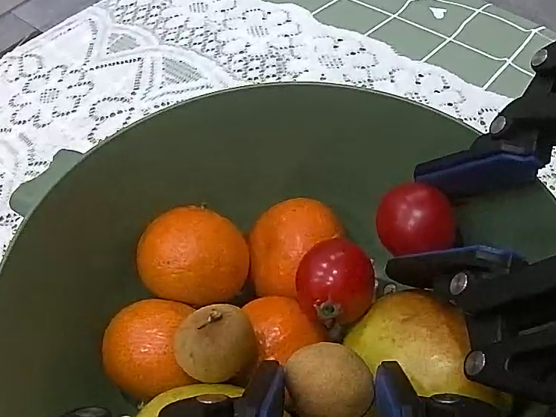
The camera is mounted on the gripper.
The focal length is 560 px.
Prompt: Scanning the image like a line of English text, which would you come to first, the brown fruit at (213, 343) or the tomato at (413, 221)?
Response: the brown fruit

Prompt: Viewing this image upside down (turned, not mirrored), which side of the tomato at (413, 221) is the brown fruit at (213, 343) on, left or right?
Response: right

